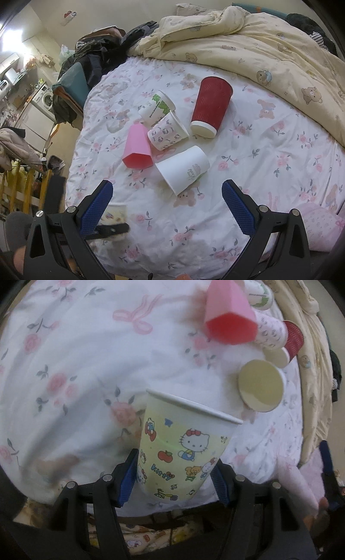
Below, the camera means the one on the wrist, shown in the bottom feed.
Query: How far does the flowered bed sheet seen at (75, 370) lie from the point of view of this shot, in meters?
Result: 0.084 meters.
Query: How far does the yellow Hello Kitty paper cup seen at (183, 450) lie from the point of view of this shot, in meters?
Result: 0.069 meters.
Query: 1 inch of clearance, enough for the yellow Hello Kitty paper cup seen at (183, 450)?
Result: No.
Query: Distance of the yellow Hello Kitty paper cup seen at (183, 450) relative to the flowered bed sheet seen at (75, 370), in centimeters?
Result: 10.5 centimeters.
